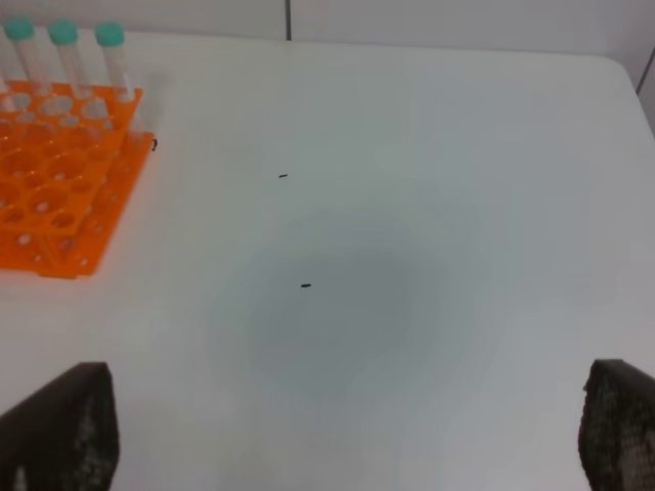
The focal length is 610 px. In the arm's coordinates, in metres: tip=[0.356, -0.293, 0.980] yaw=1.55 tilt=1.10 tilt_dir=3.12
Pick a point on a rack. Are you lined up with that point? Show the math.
Rack: pixel (51, 205)
Going straight down, the gripper lands: below the picture
Error right in the picture ≈ -0.205 m
Error up in the picture ≈ 0.266 m
Picture right, in the arm's axes = (cos(yaw), sin(yaw)) = (cos(1.55), sin(1.55)) = (0.021, 1.000)
Picture up, in the arm's axes = (-sin(yaw), cos(yaw)) = (-1.000, 0.021)
Move = error right × picture right + error up × picture up = -0.205 × (0.021, 1.000) + 0.266 × (-1.000, 0.021) = (-0.270, -0.199) m
Target = tip + move = (0.356, -0.293) + (-0.270, -0.199) = (0.086, -0.492) m
Length of the move = √((-0.270)² + (-0.199)²) = 0.335 m
Lined up (within 0.02 m)? 0.335 ≥ 0.02, so no
